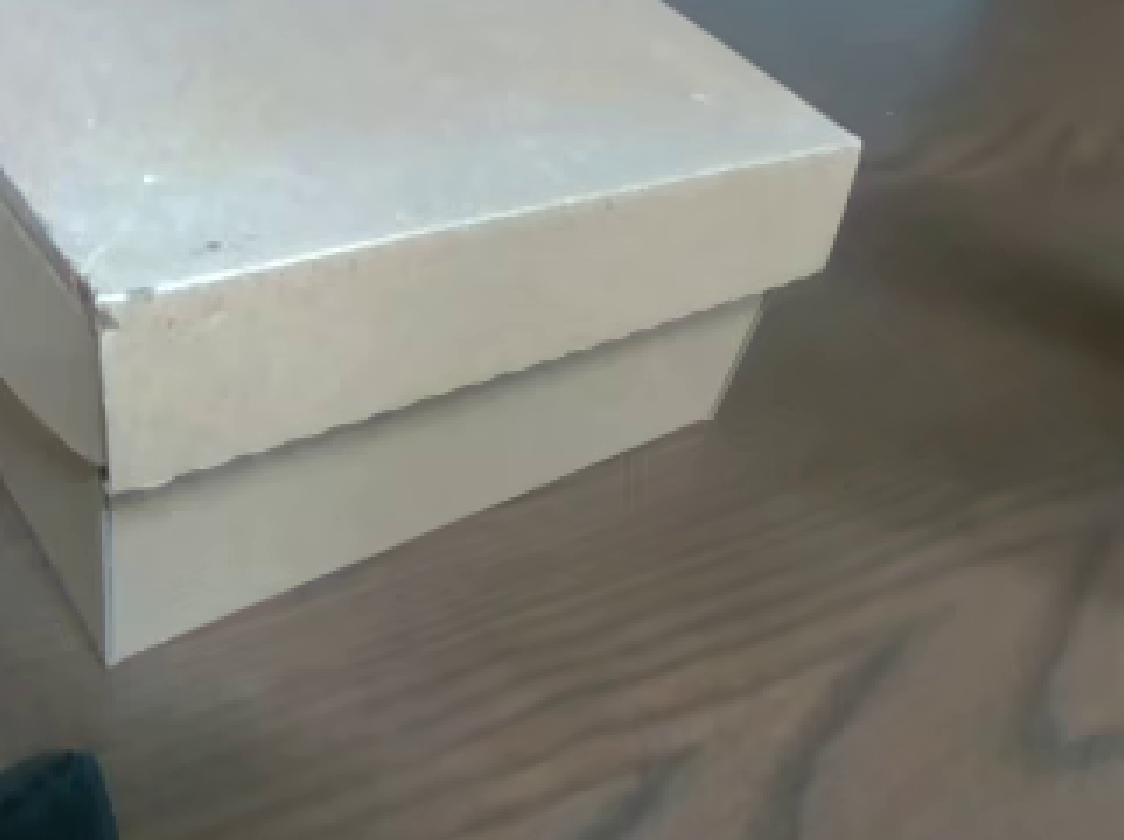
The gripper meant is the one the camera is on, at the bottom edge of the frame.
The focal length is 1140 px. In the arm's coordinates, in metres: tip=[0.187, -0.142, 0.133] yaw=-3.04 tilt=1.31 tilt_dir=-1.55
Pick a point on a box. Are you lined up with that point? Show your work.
Box: at (351, 201)
Where the gripper would land if lowered vertically: below the image
Gap right in the image ~ -0.041 m
Gap up in the image ~ 0.137 m
Image right, in the arm's axes = (cos(yaw), sin(yaw)) = (cos(-3.04), sin(-3.04)) = (-0.995, -0.101)
Image up, in the arm's axes = (-sin(yaw), cos(yaw)) = (0.101, -0.995)
Move = gap right * image right + gap up * image up = -0.041 * (-0.995, -0.101) + 0.137 * (0.101, -0.995) = (0.055, -0.132) m
Target = tip + move = (0.187, -0.142) + (0.055, -0.132) = (0.242, -0.274) m
Length of the move = sqrt(0.055**2 + (-0.132)**2) = 0.143 m
Lined up (within 0.02 m)? 0.143 >= 0.02, so no
